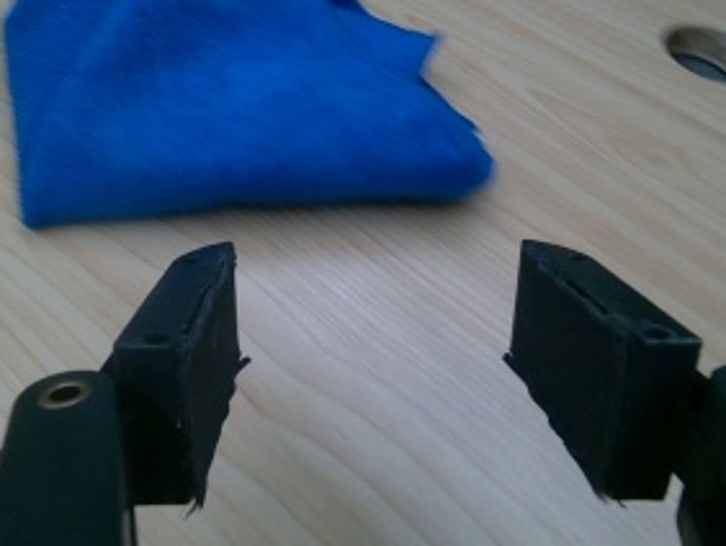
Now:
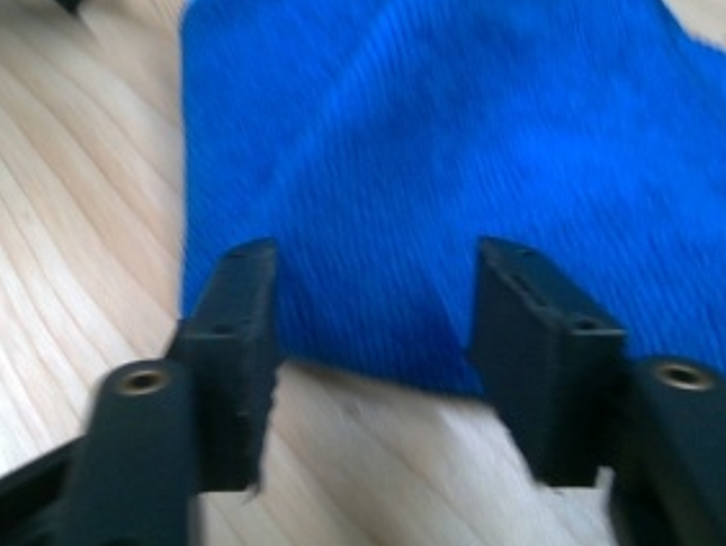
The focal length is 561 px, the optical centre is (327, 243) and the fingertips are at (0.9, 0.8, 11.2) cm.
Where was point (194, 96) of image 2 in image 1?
[14, 78]
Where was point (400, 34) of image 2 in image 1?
[126, 13]
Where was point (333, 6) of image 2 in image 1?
[90, 9]
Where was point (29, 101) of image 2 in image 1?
out of view
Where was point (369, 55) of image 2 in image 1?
[106, 28]
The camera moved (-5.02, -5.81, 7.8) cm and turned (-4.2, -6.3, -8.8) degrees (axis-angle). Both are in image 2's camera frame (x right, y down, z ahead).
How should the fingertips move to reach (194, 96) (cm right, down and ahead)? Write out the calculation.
In image 1: (14, 78)
Lens distortion: small
With the camera's turn undone = (14, 78) rotated by (4.2, 6.3, 8.8) degrees = (114, 1)
Parallax in y = 1 - 96 = -95 px
Pixels from centre = 1 - 243 = -242 px
Depth = (focal length · move down - pixels from centre · move ahead) / parallax = (561 · (-5.81) - (-242) · 7.8) / (-95) = (-3259.41 - (-1887.6)) / (-95) = -1371.81 / (-95) = 14.4 cm
Right of the camera = (x - centre x) · depth / focal length = (194 - 327) · 14.4 / 561 = -3.4 cm
Down from the camera = (y - centre y) · depth / focal length = (96 - 243) · 14.4 / 561 = -3.8 cm
Offset = (right, down, depth) - fingertips = (-3.4, -3.8, 14.4) - (0.9, 0.8, 11.2) = (-4.3, -4.6, 3.2) cm
Between the fingers? no
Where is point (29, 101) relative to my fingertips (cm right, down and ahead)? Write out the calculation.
In image 1: out of view, so can't triangulate
Estimated depth ≈ 16.4 cm
Right of the camera = (x - centre x) · depth / focal length = (29 - 327) · 16.4 / 561 = -8.7 cm
Down from the camera = (y - centre y) · depth / focal length = (101 - 243) · 16.4 / 561 = -4.2 cm
Offset = (right, down, depth) - fingertips = (-8.7, -4.2, 16.4) - (0.9, 0.8, 11.2) = (-9.6, -5.0, 5.2) cm
Between the fingers? no
